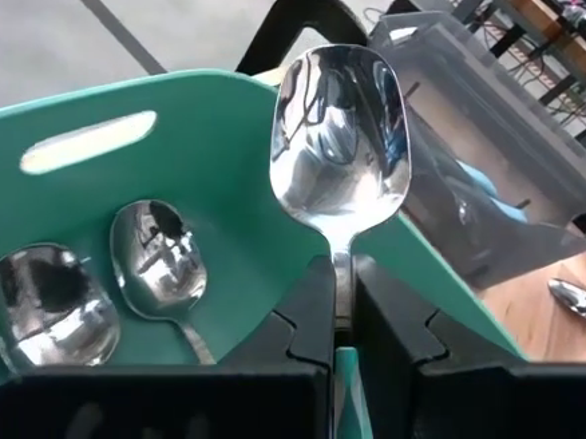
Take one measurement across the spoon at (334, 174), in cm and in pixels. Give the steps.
True span ~ 3.7 cm
Edges: (269, 174), (411, 174)
Apparent span = 411 - 269 = 142 px
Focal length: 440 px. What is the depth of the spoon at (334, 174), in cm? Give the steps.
Distance from the camera = focal length * true span / apparent span = 440 * 3.7 / 142 = 11.5 cm
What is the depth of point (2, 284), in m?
0.139
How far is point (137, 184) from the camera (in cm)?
18.1
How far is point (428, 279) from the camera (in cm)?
17.3
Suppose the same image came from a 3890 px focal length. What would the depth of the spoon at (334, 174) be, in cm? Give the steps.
Distance from the camera = focal length * true span / apparent span = 3890 * 3.7 / 142 = 101.4 cm
